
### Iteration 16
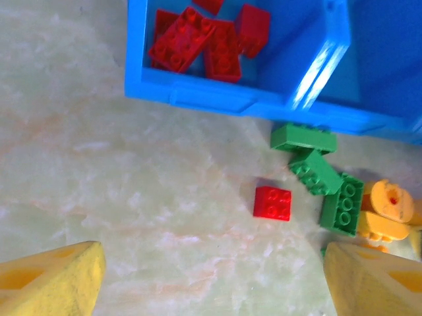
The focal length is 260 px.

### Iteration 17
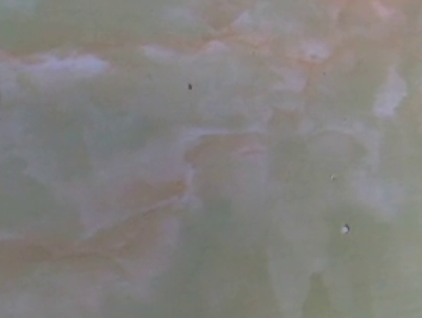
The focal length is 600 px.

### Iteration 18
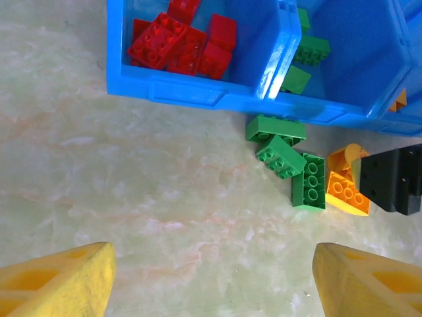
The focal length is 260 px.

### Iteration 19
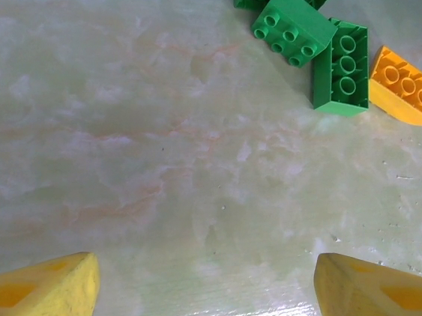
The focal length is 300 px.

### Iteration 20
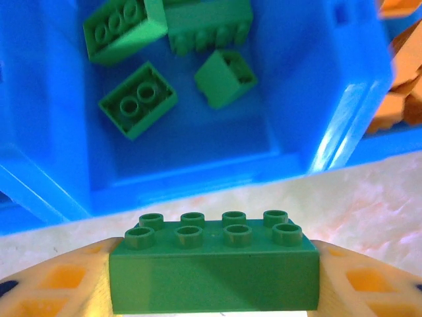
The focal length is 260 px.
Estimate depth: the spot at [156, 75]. 7 in
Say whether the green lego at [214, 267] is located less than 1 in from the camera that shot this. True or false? false
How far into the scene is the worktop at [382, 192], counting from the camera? 8 in
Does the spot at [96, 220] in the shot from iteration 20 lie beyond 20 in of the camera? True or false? false
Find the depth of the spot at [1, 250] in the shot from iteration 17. 6 in
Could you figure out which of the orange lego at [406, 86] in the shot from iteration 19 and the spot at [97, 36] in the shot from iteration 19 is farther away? the orange lego at [406, 86] in the shot from iteration 19
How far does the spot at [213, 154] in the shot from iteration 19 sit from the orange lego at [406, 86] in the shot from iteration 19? 6 in
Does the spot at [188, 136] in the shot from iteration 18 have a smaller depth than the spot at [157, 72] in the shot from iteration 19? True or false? false
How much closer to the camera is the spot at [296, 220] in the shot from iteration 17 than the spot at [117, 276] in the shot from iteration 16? 3 in
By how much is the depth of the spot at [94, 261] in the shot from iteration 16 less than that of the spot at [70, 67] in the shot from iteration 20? 3 in
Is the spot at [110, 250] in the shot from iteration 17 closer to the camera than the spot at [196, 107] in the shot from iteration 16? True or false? true
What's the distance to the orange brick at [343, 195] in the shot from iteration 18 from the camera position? 12 in
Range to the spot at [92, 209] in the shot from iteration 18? 9 in
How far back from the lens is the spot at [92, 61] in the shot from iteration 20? 8 in
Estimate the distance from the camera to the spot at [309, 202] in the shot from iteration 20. 8 in
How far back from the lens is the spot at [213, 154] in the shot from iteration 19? 8 in
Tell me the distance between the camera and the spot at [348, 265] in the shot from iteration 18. 3 in
